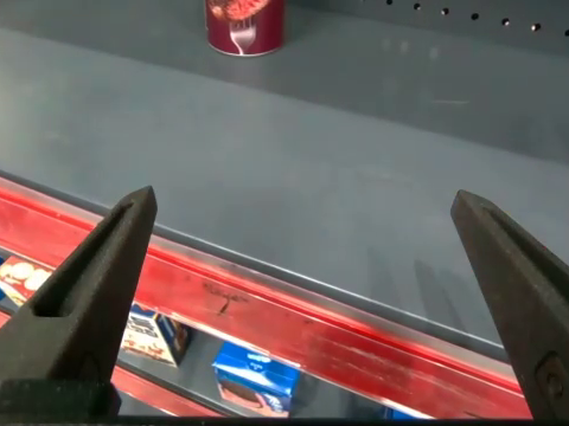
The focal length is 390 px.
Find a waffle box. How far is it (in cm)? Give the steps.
Pixel: (259, 380)
Edges: (214, 364), (291, 397)
Apparent size = sqrt((291 - 214)**2 + (397 - 364)**2) = 84 px
Real size ~ 9.2 cm
Distance from the camera = focal length * real size / apparent size = 390 * 9.2 / 84 = 42.7 cm
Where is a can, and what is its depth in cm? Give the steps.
Pixel: (245, 21)
Edges: (206, 28), (283, 28)
Apparent size = 283 - 206 = 77 px
Real size ~ 6.0 cm
Distance from the camera = focal length * real size / apparent size = 390 * 6.0 / 77 = 30.4 cm
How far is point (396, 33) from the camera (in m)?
0.33
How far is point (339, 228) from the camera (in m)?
0.20
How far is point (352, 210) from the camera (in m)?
0.21
